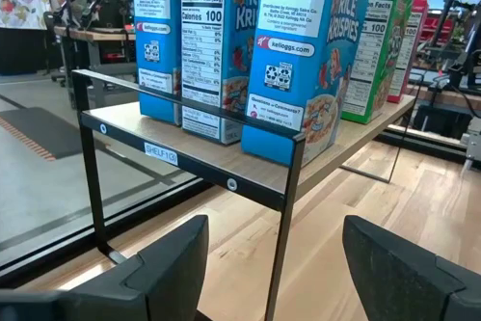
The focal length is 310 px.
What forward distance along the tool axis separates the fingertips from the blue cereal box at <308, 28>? 0.071 meters
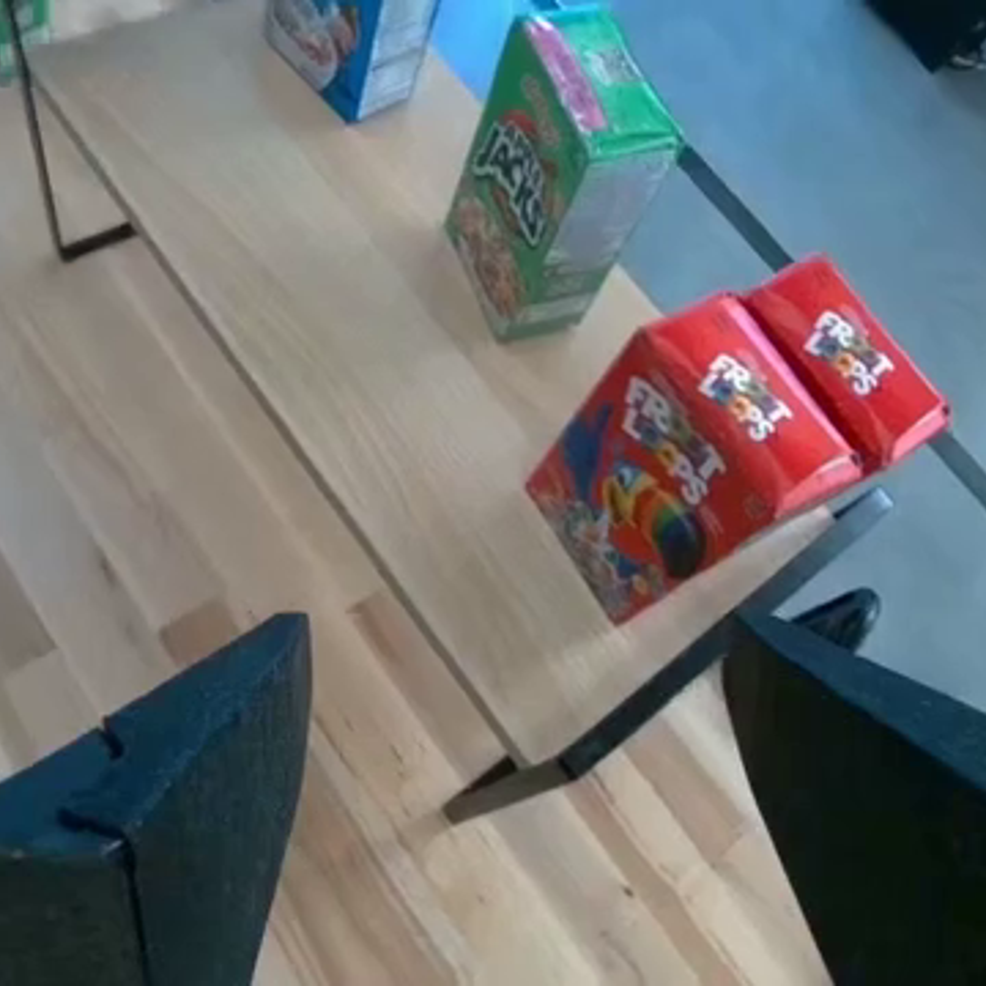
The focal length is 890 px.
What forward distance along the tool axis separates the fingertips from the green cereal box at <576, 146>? 0.247 meters
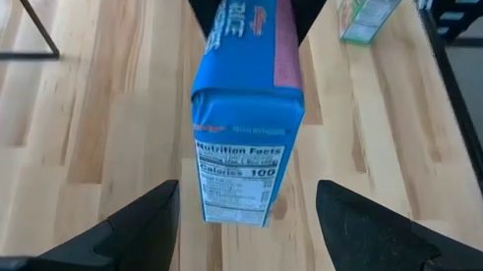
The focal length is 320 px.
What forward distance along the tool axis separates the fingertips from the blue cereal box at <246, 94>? 0.009 meters
